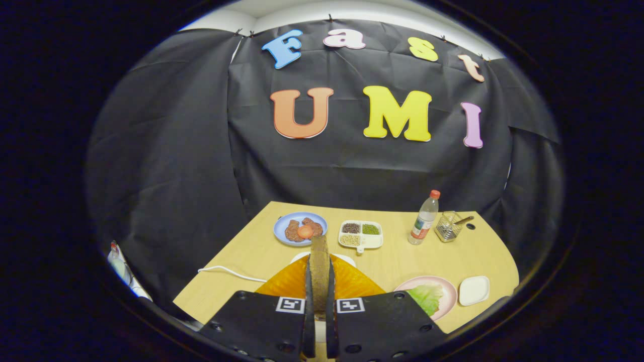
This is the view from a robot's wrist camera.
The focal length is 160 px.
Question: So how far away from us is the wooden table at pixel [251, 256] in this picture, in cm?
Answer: about 43.0 cm

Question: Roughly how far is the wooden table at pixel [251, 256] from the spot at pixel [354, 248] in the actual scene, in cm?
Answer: about 34.5 cm

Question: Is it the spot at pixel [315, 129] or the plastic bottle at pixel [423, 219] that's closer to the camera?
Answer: the plastic bottle at pixel [423, 219]

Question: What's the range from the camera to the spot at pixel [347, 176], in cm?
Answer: about 82.5 cm

